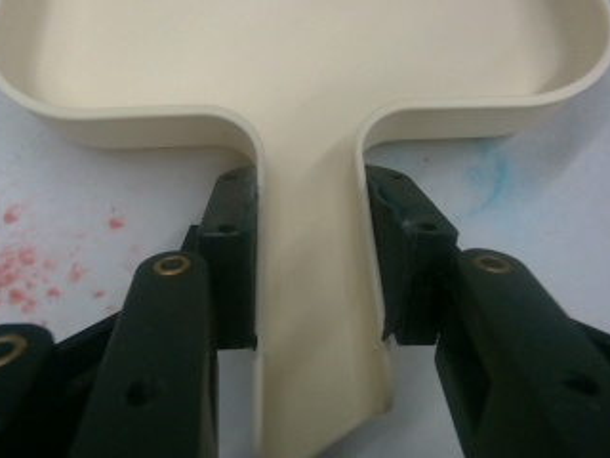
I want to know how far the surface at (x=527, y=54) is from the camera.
roughly 5.1 inches
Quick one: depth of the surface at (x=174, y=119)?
roughly 3.8 inches
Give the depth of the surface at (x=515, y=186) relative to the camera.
roughly 5.0 inches
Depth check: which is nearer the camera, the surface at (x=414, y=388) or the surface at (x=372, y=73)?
the surface at (x=414, y=388)
